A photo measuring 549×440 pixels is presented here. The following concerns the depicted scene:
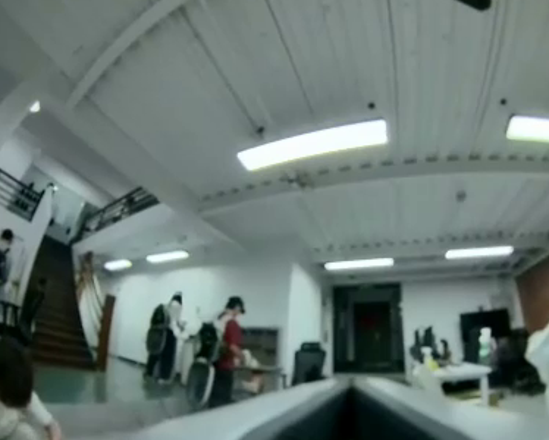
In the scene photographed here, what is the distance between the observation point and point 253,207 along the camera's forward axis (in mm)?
3286

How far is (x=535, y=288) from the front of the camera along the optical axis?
240.6 cm

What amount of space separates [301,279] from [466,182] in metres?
2.903

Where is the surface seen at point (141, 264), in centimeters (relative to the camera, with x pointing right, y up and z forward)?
(-323.6, -92.9, 524.9)

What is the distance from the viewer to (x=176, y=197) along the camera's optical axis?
9.766 ft

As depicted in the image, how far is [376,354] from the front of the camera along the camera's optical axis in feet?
12.665

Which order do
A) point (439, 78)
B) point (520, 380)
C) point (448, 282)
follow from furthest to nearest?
1. point (448, 282)
2. point (520, 380)
3. point (439, 78)

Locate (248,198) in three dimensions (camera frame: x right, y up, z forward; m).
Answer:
(-0.314, 0.260, 2.839)

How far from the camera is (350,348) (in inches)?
164.34

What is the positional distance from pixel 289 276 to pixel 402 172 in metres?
2.238

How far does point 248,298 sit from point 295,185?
2155mm

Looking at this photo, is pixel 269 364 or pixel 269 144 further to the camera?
pixel 269 364

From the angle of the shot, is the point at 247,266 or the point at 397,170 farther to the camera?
the point at 247,266

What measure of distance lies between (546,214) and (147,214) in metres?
6.829

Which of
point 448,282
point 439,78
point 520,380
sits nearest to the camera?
point 439,78

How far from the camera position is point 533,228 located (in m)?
2.206

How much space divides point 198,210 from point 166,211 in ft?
2.827

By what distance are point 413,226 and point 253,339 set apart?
306.4 centimetres

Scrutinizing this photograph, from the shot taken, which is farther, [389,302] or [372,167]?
[389,302]

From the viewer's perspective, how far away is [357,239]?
145.79 inches

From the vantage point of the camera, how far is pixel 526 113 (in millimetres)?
1130

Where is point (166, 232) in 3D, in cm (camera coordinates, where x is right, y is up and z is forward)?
(-193.7, -16.8, 406.4)

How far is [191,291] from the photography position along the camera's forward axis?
4130 millimetres
